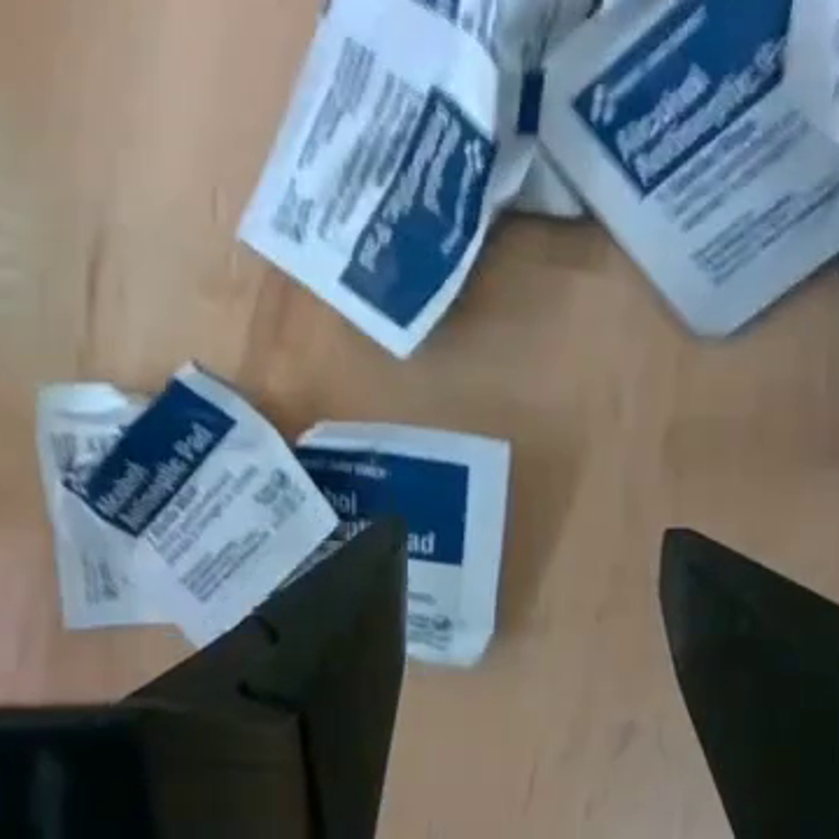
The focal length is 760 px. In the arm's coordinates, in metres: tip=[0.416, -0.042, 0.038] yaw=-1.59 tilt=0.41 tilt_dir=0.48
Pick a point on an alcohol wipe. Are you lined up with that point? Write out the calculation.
Alcohol wipe: at (693, 159)
Going straight down, the gripper lands at: (555, 539)
Offset right in the picture: about 0.022 m
Offset up in the picture: about 0.059 m
Picture right, in the arm's axes = (cos(yaw), sin(yaw)) = (cos(-1.59), sin(-1.59)) = (-0.019, -1.000)
Picture up, in the arm's axes = (-sin(yaw), cos(yaw)) = (1.000, -0.019)
Move = offset right * picture right + offset up * picture up = 0.022 * (-0.019, -1.000) + 0.059 * (1.000, -0.019) = (0.059, -0.023) m
New position = tip + move = (0.416, -0.042) + (0.059, -0.023) = (0.475, -0.065) m
Length of the move = sqrt(0.059^2 + (-0.023)^2) = 0.063 m
Lined up (within 0.02 m)? 0.063 >= 0.02, so no
